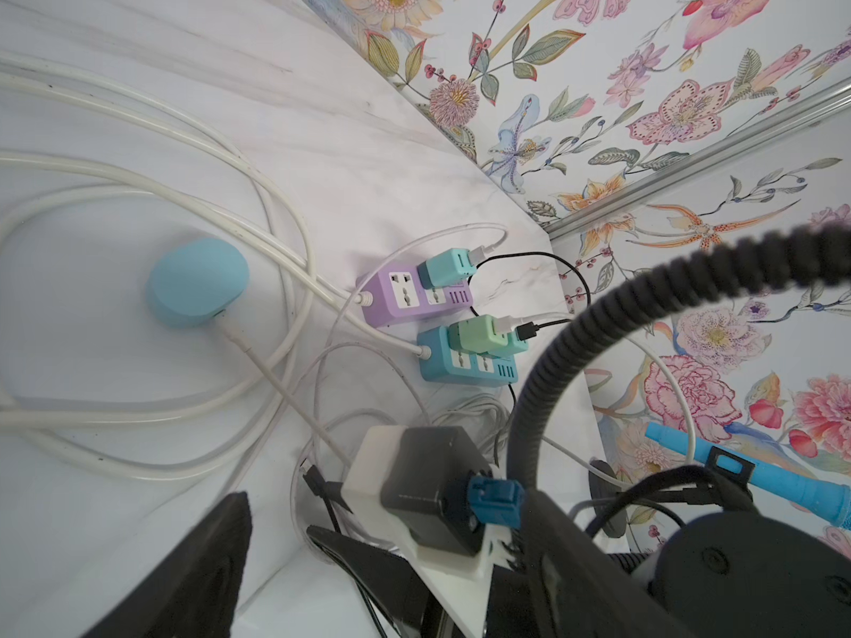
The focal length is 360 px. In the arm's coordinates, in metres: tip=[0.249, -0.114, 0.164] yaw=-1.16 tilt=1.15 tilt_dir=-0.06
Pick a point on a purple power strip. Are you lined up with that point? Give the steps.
Purple power strip: at (405, 302)
Spot straight below the gripper: (187, 512)
Gap right in the picture ≈ 0.144 m
Gap up in the picture ≈ 0.162 m
Picture right, in the arm's axes = (cos(yaw), sin(yaw)) = (cos(-1.16), sin(-1.16)) = (0.399, -0.917)
Picture up, in the arm's axes = (-sin(yaw), cos(yaw)) = (0.917, 0.399)
Move = gap right · picture right + gap up · picture up = 0.144 · (0.399, -0.917) + 0.162 · (0.917, 0.399) = (0.206, -0.067) m
Target = tip + move = (0.249, -0.114) + (0.206, -0.067) = (0.455, -0.181) m
Distance to move = √(0.206² + (-0.067)²) = 0.217 m
Lined up (within 0.02 m)? 0.217 ≥ 0.02, so no
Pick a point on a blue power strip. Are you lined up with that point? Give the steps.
Blue power strip: at (451, 366)
Spot straight below the gripper: (187, 512)
Gap right in the picture ≈ 0.210 m
Gap up in the picture ≈ 0.119 m
Picture right, in the arm's axes = (cos(yaw), sin(yaw)) = (cos(-1.16), sin(-1.16)) = (0.399, -0.917)
Picture up, in the arm's axes = (-sin(yaw), cos(yaw)) = (0.917, 0.399)
Move = gap right · picture right + gap up · picture up = 0.210 · (0.399, -0.917) + 0.119 · (0.917, 0.399) = (0.193, -0.145) m
Target = tip + move = (0.249, -0.114) + (0.193, -0.145) = (0.442, -0.259) m
Distance to move = √(0.193² + (-0.145)²) = 0.241 m
Lined up (within 0.02 m)? 0.241 ≥ 0.02, so no
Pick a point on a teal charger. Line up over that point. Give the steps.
Teal charger: at (199, 275)
Spot straight below the gripper: (187, 512)
Gap right in the picture ≈ -0.030 m (measured in the arm's xy plane; from this camera angle, the point appears right of the landing spot)
Gap up in the picture ≈ 0.114 m
Picture right, in the arm's axes = (cos(yaw), sin(yaw)) = (cos(-1.16), sin(-1.16)) = (0.399, -0.917)
Picture up, in the arm's axes = (-sin(yaw), cos(yaw)) = (0.917, 0.399)
Move = gap right · picture right + gap up · picture up = -0.030 · (0.399, -0.917) + 0.114 · (0.917, 0.399) = (0.093, 0.073) m
Target = tip + move = (0.249, -0.114) + (0.093, 0.073) = (0.342, -0.041) m
Distance to move = √(0.093² + 0.073²) = 0.118 m
Lined up to begin with (within 0.02 m)? 0.118 ≥ 0.02, so no
